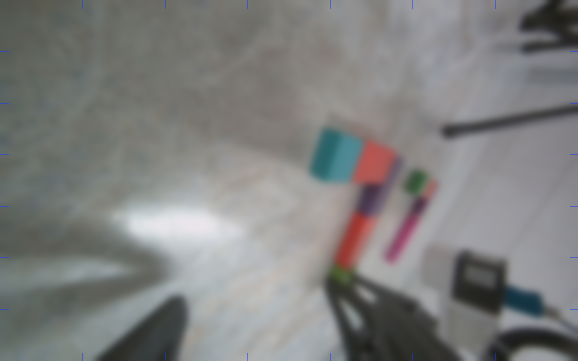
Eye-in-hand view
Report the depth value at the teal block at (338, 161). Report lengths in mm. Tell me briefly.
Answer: Approximately 126 mm.
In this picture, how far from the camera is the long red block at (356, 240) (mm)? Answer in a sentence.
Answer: It's about 205 mm away.
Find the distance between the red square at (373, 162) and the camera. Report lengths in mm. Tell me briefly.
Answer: Roughly 155 mm from the viewpoint.
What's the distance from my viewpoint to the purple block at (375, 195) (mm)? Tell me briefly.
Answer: Roughly 189 mm.
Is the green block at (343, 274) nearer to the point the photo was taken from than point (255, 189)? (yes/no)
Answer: No.
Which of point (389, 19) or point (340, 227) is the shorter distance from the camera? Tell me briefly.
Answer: Point (389, 19), by the look of it.
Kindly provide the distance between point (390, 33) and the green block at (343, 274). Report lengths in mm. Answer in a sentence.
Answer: I'd say 201 mm.
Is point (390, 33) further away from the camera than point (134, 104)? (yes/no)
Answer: Yes.
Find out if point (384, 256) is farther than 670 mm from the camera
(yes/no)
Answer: No.
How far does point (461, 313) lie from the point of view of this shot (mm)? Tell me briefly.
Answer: Depth: 159 mm.
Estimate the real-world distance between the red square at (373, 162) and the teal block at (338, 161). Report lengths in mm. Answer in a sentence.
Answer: I'd say 45 mm.
